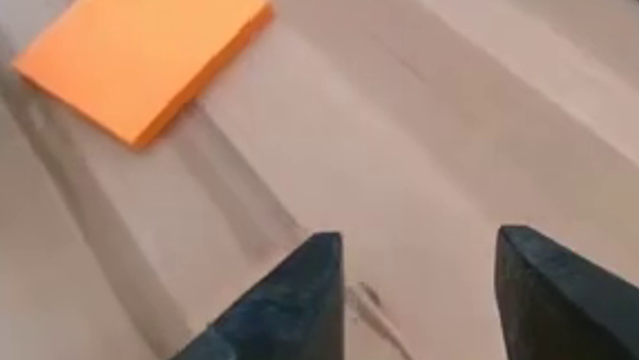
Length of the straight line joining the orange sticky note near [146, 36] and pixel [584, 110]?
Answer: 16.4 cm
What's the range from the camera to pixel [564, 45]?
Answer: 24.0 cm
How far back from the lens is the orange sticky note near [146, 36]?
Answer: 28.1 cm
If you measured straight from pixel [217, 249] to pixel [186, 264] with a ruler, what would you get?
Answer: 1.1 cm
